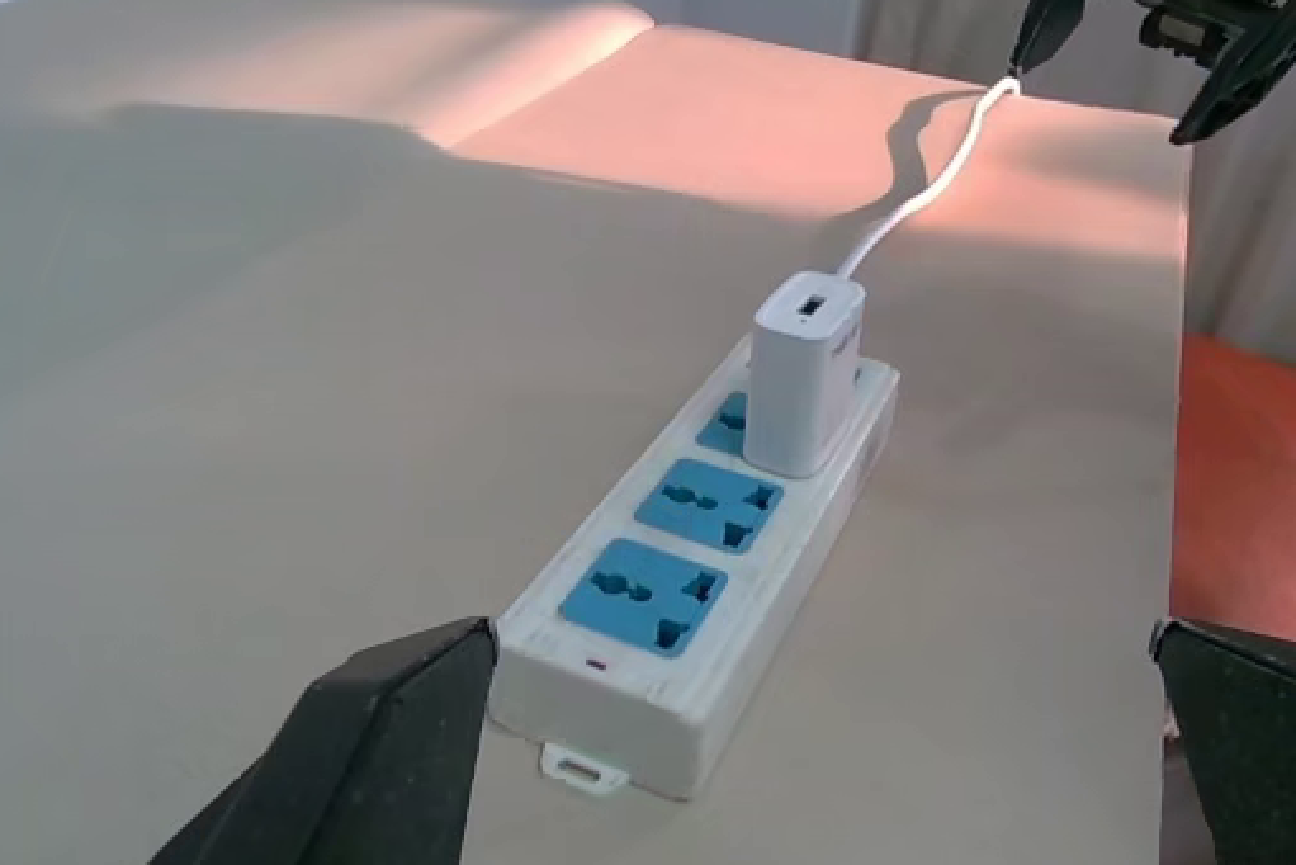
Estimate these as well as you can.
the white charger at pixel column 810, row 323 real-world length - 2.3 in
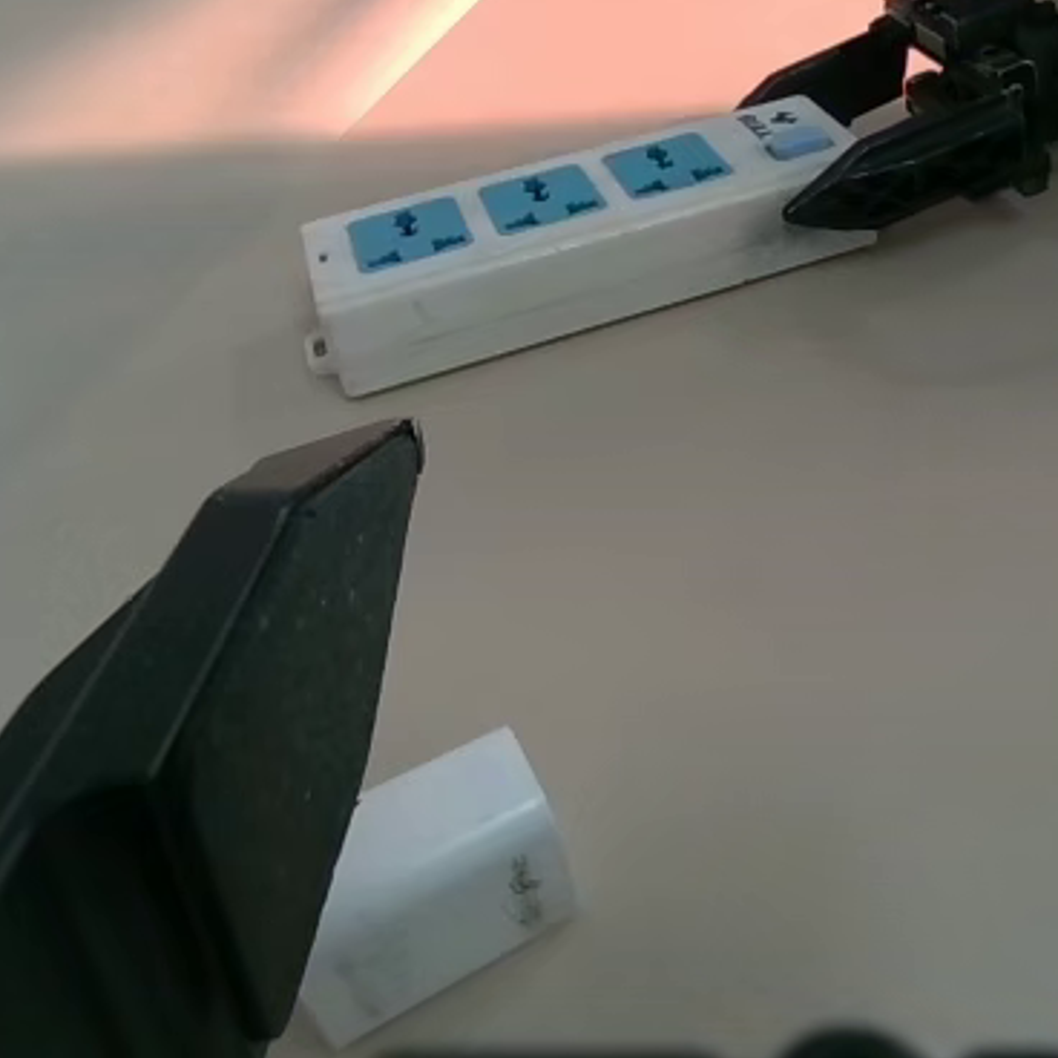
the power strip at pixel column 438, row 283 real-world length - 6.2 in
